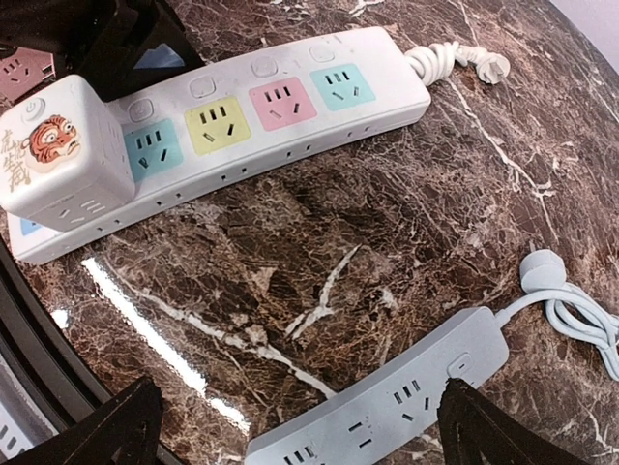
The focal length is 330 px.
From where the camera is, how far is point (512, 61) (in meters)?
0.269

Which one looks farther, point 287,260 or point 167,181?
point 287,260

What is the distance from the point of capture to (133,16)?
0.402 feet

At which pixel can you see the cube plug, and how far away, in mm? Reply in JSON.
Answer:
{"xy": [62, 150], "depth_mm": 108}

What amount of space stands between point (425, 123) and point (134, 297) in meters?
0.240

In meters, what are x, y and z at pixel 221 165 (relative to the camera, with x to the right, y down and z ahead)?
(-0.044, -0.038, 0.179)

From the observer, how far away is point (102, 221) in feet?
0.547

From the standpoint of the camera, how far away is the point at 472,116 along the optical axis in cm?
24.3

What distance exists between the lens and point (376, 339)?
19.8 cm

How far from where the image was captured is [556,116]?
0.261 m

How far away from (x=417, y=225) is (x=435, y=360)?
0.299ft

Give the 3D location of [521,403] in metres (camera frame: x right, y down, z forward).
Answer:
(0.173, 0.133, 0.196)

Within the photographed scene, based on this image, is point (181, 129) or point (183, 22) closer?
point (181, 129)

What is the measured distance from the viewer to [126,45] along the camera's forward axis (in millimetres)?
136

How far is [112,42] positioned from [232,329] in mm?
172

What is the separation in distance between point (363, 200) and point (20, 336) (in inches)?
10.32

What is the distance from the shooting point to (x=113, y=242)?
19.3 cm

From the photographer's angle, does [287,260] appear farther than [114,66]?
Yes
